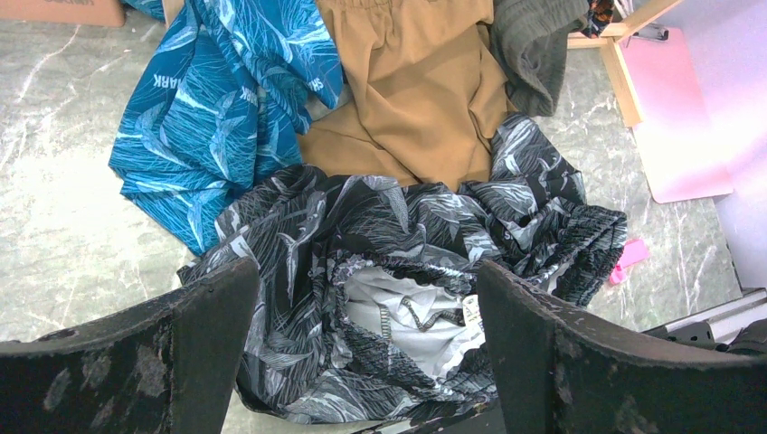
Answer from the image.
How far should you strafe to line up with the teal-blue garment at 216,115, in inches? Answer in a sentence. The left-right offset of the teal-blue garment at 216,115 with respect to the end effector is 4.7in left.
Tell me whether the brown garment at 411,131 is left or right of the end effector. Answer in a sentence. With respect to the fingers, the brown garment at 411,131 is located on the right.
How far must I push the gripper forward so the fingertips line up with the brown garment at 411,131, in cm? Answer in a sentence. The axial distance from the jaws to the brown garment at 411,131 is 22.9cm.
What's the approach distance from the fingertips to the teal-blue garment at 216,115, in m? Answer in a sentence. The approach-axis offset between the TCP and the teal-blue garment at 216,115 is 0.162m.
